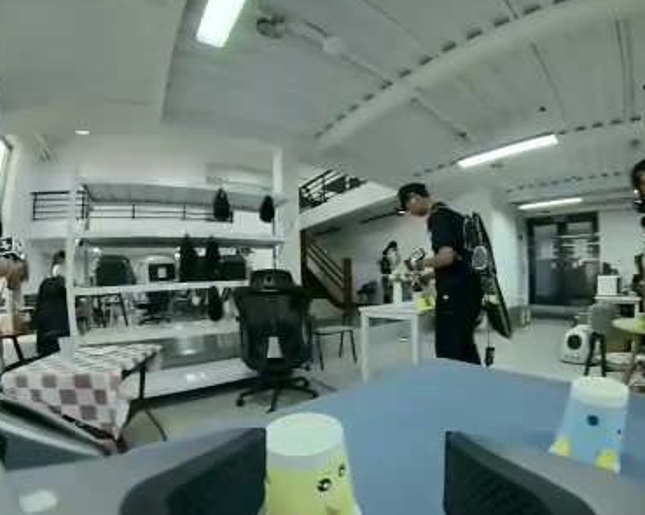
How far is the yellow cup near [312, 486] from where the picture was taken? Tell me briefly.
I'd say 0.12 m.

Say how far the yellow cup near [312, 486] is from the spot at [266, 240]. Tell me briefly.
Around 2.64 m.

Looking at this photo, what's the depth of the spot at [516, 187]? Tell me briefly.
It's about 4.60 m away.

Which lies at the greater depth: the spot at [231, 377] or the spot at [357, 103]? Tell me briefly.
The spot at [357, 103] is deeper.

The spot at [294, 147] vs the spot at [263, 82]: how much deeper into the scene is the first? Tell me briefly.
Looks like 0.95 m.

How far is the spot at [380, 133] from me, looking through this camera? Tell me briefly.
It's 3.35 m away.

What's the z-distance of the spot at [266, 240] from the camera? Tell me briefly.
Roughly 2.68 m from the viewpoint.

Distance from the spot at [231, 377] to the spot at [380, 133]? Tell me briefly.
That's roughly 3.35 m.

